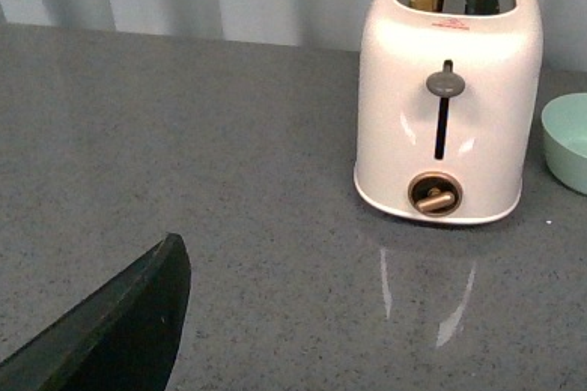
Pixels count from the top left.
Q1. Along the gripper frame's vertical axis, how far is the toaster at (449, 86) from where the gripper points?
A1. Down: 8.8 cm.

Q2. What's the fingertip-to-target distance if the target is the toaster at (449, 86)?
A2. 27.1 cm.

